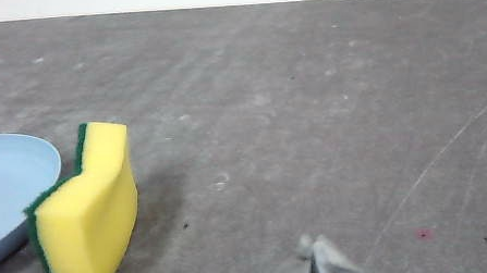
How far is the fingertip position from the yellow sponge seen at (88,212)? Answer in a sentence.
The distance from the fingertips to the yellow sponge seen at (88,212) is 17.8cm.

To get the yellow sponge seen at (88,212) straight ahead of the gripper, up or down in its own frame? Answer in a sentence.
In the gripper frame, pointing straight at the yellow sponge seen at (88,212) requires the gripper to move down.

